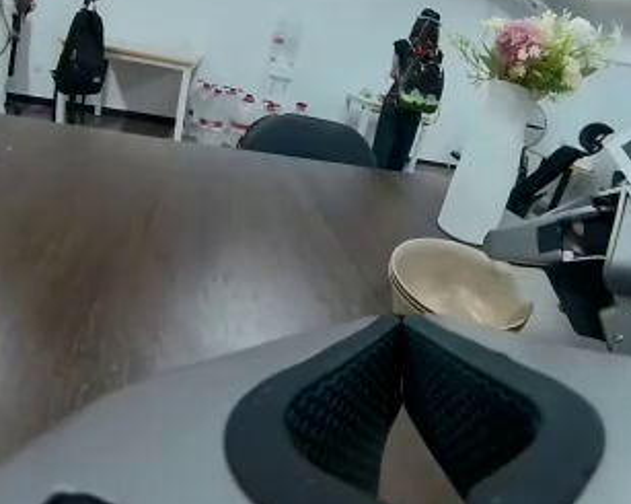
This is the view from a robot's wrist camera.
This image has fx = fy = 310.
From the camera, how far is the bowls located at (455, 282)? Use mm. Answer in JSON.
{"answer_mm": 284}
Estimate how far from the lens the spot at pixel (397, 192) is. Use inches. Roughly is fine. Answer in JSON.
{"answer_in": 21}
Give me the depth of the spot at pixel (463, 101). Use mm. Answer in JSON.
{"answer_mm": 3413}
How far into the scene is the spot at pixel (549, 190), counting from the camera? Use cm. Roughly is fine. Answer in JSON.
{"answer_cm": 341}
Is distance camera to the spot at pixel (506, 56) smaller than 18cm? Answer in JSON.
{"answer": false}
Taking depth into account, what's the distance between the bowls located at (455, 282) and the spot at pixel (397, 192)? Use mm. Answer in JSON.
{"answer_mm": 291}
